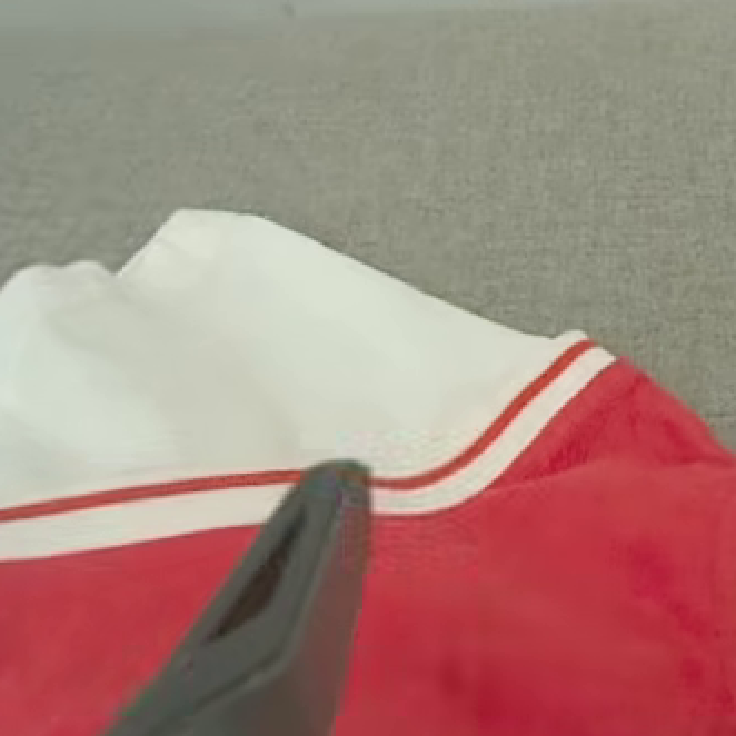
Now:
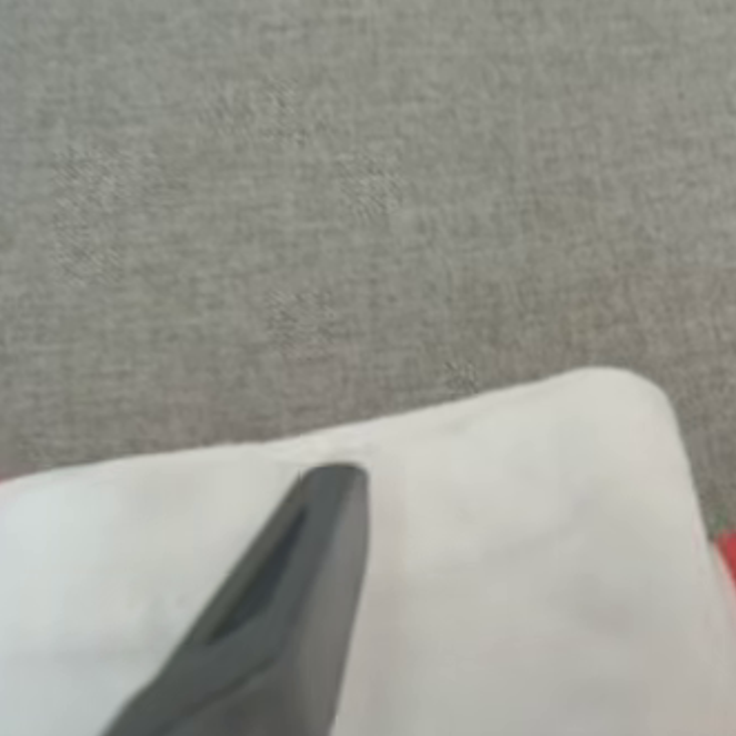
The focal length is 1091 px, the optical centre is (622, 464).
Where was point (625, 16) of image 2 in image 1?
out of view
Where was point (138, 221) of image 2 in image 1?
hidden
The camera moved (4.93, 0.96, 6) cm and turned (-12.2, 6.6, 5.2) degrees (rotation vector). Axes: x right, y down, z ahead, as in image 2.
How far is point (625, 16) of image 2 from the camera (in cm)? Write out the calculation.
Match in image 1: out of view, so can't triangulate
Depth by eye ≈ 19.3 cm
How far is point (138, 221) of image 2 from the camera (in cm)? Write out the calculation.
Match in image 1: hidden, so can't triangulate
Depth by eye ≈ 17.4 cm
